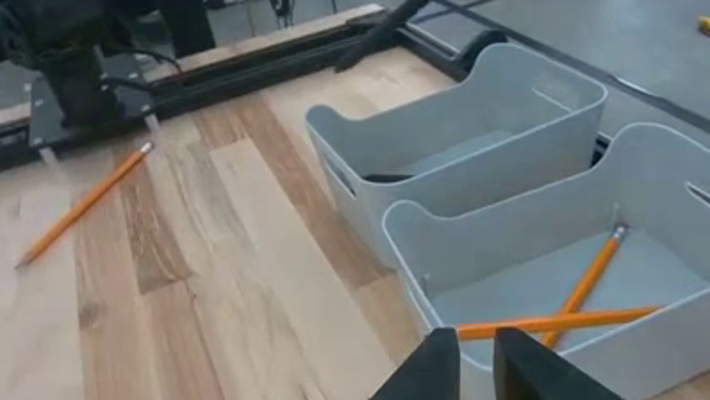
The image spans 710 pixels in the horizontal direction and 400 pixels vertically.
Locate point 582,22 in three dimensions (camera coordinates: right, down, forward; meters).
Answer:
(1.196, -0.931, 2.997)

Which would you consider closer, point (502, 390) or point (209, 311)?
point (502, 390)

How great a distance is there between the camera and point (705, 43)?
8.442 ft

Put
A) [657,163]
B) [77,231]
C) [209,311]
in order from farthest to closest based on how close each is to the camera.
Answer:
1. [77,231]
2. [209,311]
3. [657,163]

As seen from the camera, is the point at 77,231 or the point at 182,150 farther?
the point at 182,150

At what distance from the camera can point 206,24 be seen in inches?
42.92

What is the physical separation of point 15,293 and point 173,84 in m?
0.329

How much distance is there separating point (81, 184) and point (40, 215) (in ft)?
0.161

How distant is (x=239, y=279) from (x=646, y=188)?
0.959 ft

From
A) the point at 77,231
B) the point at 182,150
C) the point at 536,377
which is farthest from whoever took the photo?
the point at 182,150

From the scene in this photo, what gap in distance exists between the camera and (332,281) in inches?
16.20

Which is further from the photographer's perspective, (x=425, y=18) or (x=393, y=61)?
(x=425, y=18)

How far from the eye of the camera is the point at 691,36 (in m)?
2.665

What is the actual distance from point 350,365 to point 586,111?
0.229m

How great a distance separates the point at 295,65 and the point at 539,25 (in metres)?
2.667

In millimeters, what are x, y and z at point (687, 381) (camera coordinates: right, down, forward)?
(182, 98, 291)

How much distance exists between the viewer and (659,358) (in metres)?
0.256

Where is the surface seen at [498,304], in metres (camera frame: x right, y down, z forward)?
(0.092, 0.067, 0.359)

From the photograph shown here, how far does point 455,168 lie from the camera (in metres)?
0.363

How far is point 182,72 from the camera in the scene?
74.6 cm

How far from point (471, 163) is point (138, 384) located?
251 millimetres

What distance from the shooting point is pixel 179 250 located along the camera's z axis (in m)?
0.474

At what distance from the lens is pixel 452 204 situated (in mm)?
376
